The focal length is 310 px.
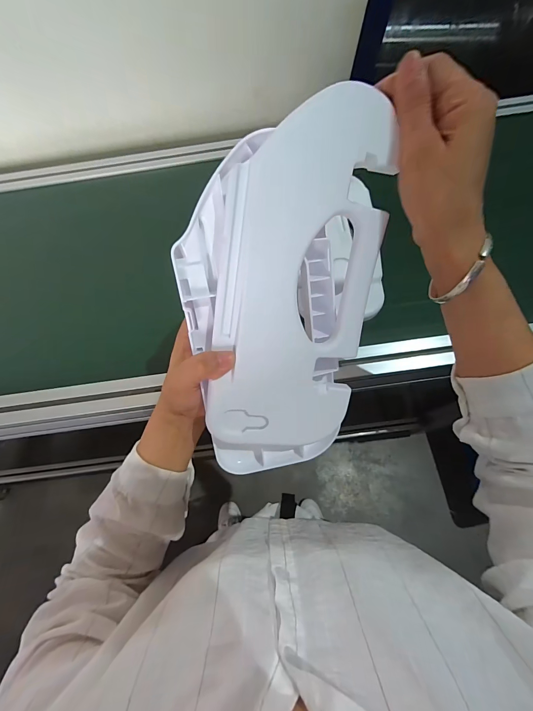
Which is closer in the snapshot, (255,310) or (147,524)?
(255,310)

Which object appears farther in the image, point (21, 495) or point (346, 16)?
point (21, 495)

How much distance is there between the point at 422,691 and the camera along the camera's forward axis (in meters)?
0.17

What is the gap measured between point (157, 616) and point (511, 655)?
233 millimetres

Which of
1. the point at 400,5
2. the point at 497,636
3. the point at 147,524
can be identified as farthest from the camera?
the point at 400,5

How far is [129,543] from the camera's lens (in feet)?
1.00

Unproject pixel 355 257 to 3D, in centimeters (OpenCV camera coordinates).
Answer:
(6.8, -7.4, 23.7)

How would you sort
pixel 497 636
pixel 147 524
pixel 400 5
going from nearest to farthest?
pixel 497 636
pixel 147 524
pixel 400 5

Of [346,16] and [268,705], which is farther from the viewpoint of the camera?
[346,16]

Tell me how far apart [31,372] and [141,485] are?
54.7cm

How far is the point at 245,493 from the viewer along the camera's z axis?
143.9 centimetres

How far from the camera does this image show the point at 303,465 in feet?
4.65

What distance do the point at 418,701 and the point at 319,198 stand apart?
0.30 m

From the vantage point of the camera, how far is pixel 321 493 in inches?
54.41

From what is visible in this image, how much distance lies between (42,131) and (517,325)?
36.46 inches

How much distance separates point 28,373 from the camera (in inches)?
26.41

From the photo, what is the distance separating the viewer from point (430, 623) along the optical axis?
208 millimetres

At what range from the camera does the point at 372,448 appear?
1491 millimetres

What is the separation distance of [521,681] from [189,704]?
0.18m

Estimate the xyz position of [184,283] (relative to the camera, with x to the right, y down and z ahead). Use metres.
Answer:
(-0.063, -0.055, 0.240)

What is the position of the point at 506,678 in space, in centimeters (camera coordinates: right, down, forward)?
(13.6, 18.3, 17.7)

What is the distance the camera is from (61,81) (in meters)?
0.64

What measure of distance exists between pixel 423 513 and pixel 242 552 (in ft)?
4.68
